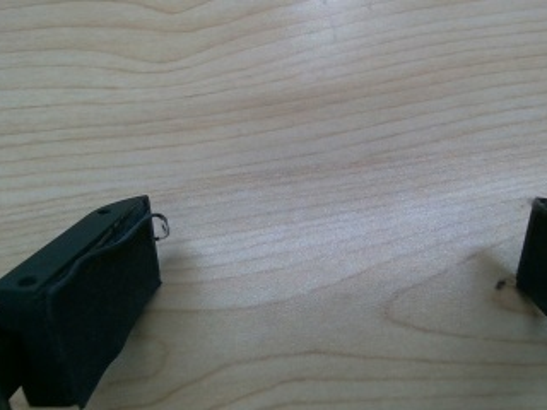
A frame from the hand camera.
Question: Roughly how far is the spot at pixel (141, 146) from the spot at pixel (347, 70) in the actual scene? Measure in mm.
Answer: 72 millimetres.

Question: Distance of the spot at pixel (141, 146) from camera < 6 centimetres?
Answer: No.

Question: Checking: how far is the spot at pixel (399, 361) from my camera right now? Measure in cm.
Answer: 8.9 centimetres.

